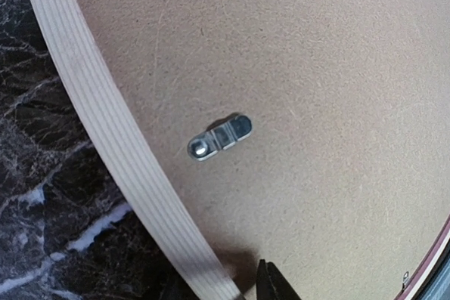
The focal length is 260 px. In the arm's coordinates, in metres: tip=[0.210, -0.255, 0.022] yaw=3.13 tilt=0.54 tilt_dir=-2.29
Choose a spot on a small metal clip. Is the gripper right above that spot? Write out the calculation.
Small metal clip: at (219, 137)
Going straight down, the gripper lands at: (218, 275)
Gap right in the picture: about 0.001 m
Gap up in the picture: about 0.054 m
Picture right, in the arm's axes = (cos(yaw), sin(yaw)) = (cos(3.13), sin(3.13)) = (-1.000, 0.012)
Picture up, in the arm's axes = (-sin(yaw), cos(yaw)) = (-0.012, -1.000)
Move = gap right * picture right + gap up * picture up = 0.001 * (-1.000, 0.012) + 0.054 * (-0.012, -1.000) = (-0.002, -0.054) m
Target = tip + move = (0.210, -0.255) + (-0.002, -0.054) = (0.208, -0.309) m
Distance to move = sqrt((-0.002)^2 + (-0.054)^2) = 0.054 m
Lined up (within 0.02 m)? 0.054 >= 0.02, so no
